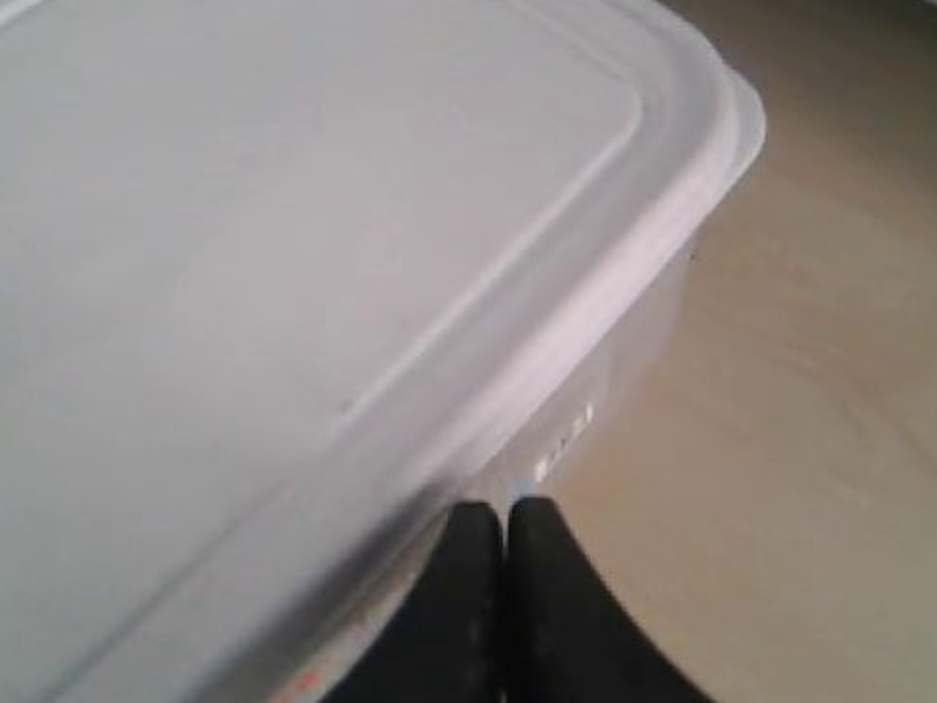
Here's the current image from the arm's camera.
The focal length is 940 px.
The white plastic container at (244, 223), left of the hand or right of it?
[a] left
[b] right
a
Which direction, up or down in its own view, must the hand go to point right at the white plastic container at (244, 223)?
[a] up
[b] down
a
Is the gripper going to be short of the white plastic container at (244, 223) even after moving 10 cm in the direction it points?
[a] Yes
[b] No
b
